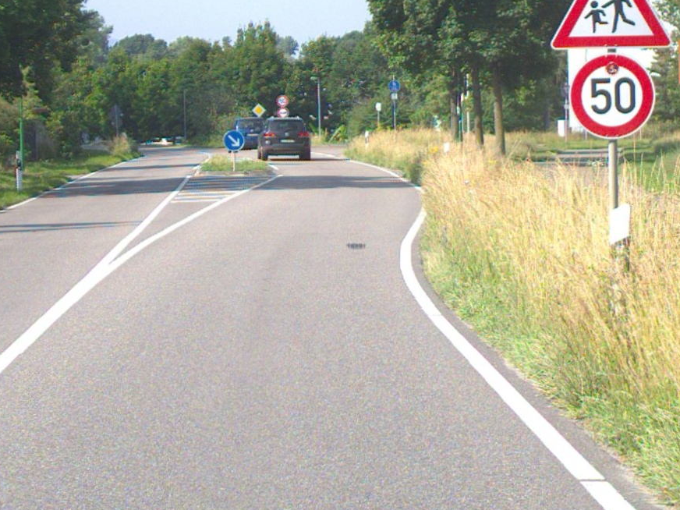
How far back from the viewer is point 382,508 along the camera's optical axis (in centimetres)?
1063

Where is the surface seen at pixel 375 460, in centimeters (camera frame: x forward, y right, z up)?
(1211, 16, -92)

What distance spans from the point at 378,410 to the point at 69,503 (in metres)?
3.71

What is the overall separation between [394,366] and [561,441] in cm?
399

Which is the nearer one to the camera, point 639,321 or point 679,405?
point 679,405

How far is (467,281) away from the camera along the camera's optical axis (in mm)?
24645

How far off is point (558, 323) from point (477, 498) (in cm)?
613

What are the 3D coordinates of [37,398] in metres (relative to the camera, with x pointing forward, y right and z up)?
(14.58, -1.65, -0.78)

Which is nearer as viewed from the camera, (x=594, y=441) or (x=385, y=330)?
(x=594, y=441)

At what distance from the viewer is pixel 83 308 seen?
21286 mm

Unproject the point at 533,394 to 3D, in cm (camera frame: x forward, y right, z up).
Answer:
(1505, 108, -78)

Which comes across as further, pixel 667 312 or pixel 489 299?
pixel 489 299

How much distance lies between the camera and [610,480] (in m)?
11.5

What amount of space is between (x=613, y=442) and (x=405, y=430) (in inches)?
40.3

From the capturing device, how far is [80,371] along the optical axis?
53.1ft

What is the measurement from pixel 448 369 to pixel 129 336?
10.0ft

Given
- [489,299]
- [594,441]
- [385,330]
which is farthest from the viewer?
[489,299]

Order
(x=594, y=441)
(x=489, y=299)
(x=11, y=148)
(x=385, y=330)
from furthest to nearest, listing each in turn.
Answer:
(x=11, y=148) → (x=489, y=299) → (x=385, y=330) → (x=594, y=441)

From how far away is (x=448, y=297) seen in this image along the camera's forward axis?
75.1ft

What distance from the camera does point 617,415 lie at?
13577 millimetres

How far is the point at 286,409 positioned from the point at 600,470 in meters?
2.77

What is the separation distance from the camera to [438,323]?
1996 cm

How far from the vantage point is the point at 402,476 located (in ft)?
38.2
